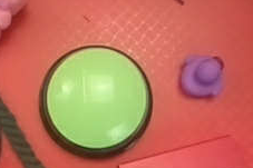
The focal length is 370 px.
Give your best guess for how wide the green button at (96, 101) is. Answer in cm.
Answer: 8.0
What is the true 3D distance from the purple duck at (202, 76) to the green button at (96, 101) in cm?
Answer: 8.1
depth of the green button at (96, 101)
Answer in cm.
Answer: 26.2
